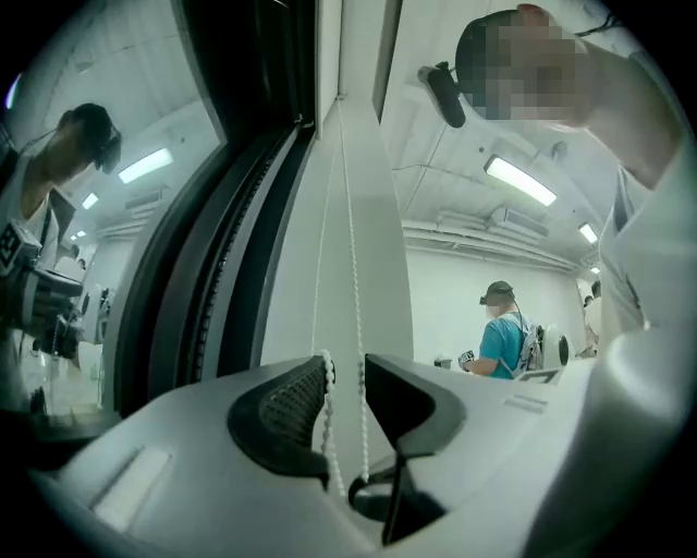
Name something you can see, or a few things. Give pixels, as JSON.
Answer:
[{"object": "chain", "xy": [356, 298]}]

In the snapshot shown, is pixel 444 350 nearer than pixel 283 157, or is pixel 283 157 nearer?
pixel 283 157

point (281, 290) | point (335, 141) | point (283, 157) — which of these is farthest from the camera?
point (335, 141)

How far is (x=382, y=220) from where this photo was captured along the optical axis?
317 mm

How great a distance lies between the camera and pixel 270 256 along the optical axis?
0.781 ft

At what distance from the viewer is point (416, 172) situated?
4.816 feet

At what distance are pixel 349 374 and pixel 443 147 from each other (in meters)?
1.883

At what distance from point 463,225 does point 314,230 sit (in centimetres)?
227.8

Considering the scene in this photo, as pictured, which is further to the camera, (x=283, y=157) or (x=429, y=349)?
(x=429, y=349)

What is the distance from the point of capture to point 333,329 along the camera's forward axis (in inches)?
9.32

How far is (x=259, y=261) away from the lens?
0.232 metres

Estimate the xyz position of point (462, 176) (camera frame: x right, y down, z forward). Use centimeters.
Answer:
(124.8, -109.7, 138.9)

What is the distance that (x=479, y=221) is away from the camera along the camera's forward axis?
6.037ft

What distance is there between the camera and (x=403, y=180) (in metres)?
1.576

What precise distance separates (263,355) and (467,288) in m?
2.650

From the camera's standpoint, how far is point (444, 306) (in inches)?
77.83

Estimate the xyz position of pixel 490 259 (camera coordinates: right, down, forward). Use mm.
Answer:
(2356, -291, 2176)

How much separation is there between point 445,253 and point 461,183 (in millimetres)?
1035
